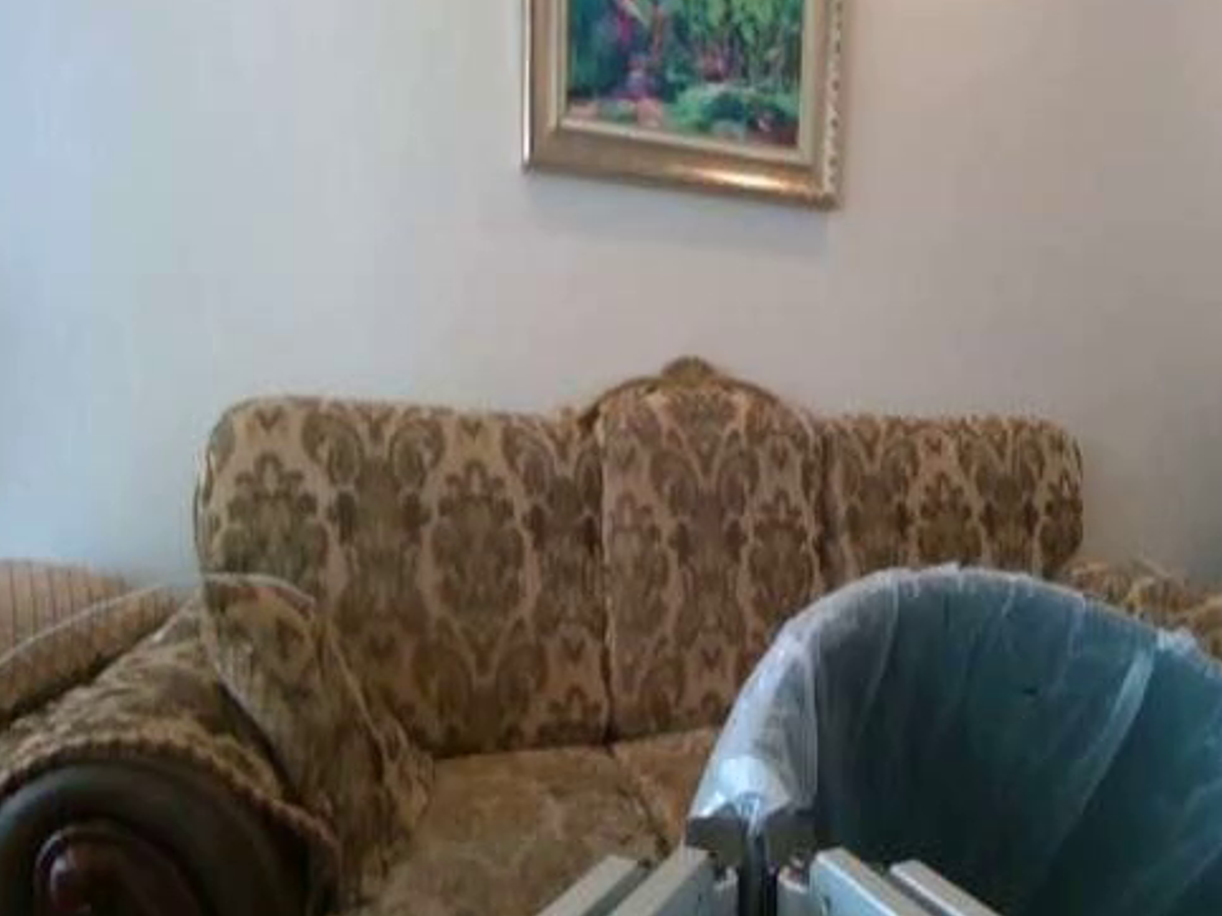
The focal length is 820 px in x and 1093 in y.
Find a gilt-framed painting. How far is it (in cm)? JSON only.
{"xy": [679, 64], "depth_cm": 198.1}
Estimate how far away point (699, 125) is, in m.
2.022
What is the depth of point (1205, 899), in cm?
28.9
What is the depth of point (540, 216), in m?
1.915
